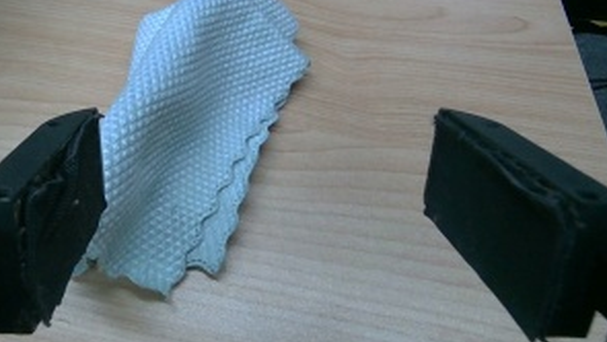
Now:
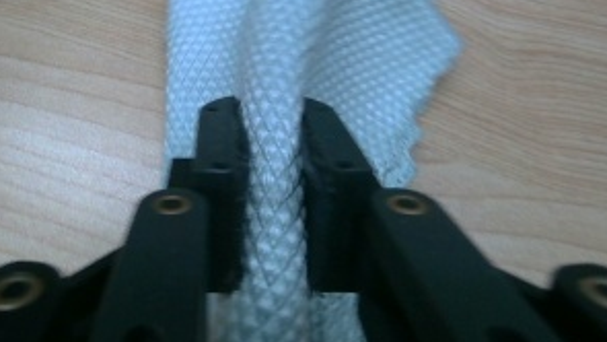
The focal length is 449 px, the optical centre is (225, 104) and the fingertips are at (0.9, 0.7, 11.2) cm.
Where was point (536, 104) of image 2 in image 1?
[366, 89]
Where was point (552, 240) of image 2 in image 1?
[373, 169]
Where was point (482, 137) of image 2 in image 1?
[328, 113]
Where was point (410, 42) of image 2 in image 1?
[273, 60]
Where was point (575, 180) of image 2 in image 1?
[390, 132]
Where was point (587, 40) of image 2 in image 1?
[402, 47]
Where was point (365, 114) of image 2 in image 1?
[241, 106]
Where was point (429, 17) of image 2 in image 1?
[288, 43]
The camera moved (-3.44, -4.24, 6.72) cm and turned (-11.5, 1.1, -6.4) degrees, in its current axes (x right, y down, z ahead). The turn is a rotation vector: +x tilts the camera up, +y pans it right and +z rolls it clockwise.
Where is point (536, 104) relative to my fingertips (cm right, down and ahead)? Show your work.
Match in image 1: (366, 89)
Lens distortion: small
Without the rotation = (366, 89) rotated by (11.5, -1.1, 6.4) degrees = (366, 13)
Parallax in x = 366 - 536 = -170 px
Pixels from centre = 366 - 225 = 141 px
Depth = (focal length * move right - pixels from centre * move ahead) / parallax = (449 * (-3.44) - 141 * 6.72) / (-170) = (-1544.56 - 947.52) / (-170) = -2492.08 / (-170) = 14.7 cm
Right of the camera = (x - centre x) * depth / focal length = (536 - 225) * 14.7 / 449 = 10.2 cm
Down from the camera = (y - centre y) * depth / focal length = (104 - 104) * 14.7 / 449 = 0.0 cm
From the fingertips = (right, down, depth) - fingertips = (10.2, 0.0, 14.7) - (0.9, 0.7, 11.2) = (9.3, -0.7, 3.5) cm
Between the fingers? no
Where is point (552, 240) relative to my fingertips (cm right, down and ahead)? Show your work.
Match in image 1: (373, 169)
Lens distortion: small
Without the rotation = (373, 169) rotated by (11.5, -1.1, 6.4) degrees = (359, 94)
Parallax in x = 359 - 552 = -193 px
Pixels from centre = 359 - 225 = 134 px
Depth = (focal length * move right - pixels from centre * move ahead) / parallax = (449 * (-3.44) - 134 * 6.72) / (-193) = (-1544.56 - 900.48) / (-193) = -2445.04 / (-193) = 12.7 cm
Right of the camera = (x - centre x) * depth / focal length = (552 - 225) * 12.7 / 449 = 9.2 cm
Down from the camera = (y - centre y) * depth / focal length = (240 - 104) * 12.7 / 449 = 3.8 cm
From the fingertips = (right, down, depth) - fingertips = (9.2, 3.8, 12.7) - (0.9, 0.7, 11.2) = (8.3, 3.1, 1.5) cm
Between the fingers? no
